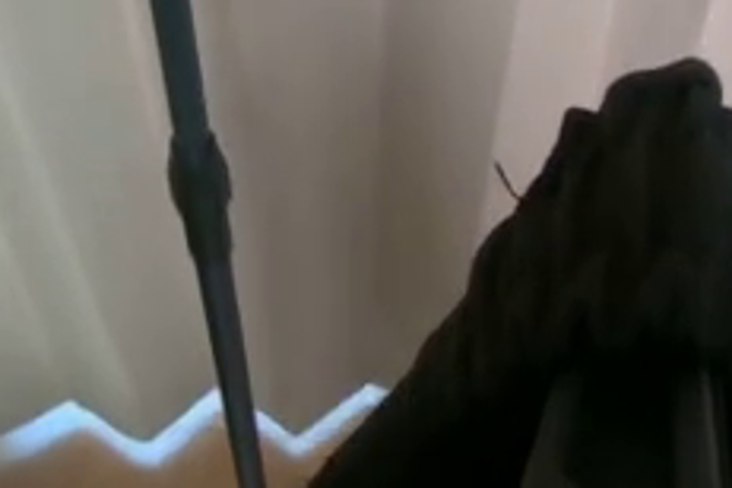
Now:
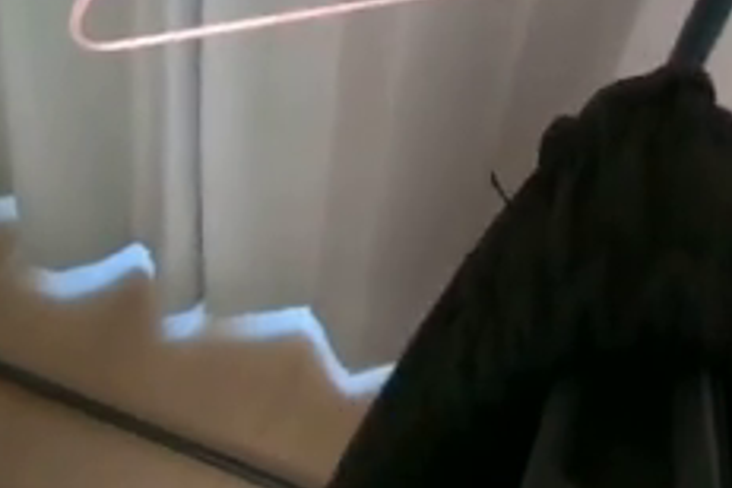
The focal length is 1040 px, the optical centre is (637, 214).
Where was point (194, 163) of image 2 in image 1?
out of view
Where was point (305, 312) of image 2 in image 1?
[70, 397]
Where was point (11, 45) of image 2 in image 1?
out of view
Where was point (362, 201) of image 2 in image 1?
[50, 252]
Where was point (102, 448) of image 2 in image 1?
out of view
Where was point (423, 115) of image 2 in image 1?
[63, 136]
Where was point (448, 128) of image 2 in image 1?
[100, 142]
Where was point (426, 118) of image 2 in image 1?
[69, 139]
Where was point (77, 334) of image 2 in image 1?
out of view
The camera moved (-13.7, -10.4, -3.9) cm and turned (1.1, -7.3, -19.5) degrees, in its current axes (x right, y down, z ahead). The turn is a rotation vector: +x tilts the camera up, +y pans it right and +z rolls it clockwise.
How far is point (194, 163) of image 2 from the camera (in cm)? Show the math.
Match in image 1: out of view, so can't triangulate
Depth by eye ≈ 114.7 cm
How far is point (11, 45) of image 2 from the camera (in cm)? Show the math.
Match in image 1: out of view, so can't triangulate
Depth by eye ≈ 108.8 cm
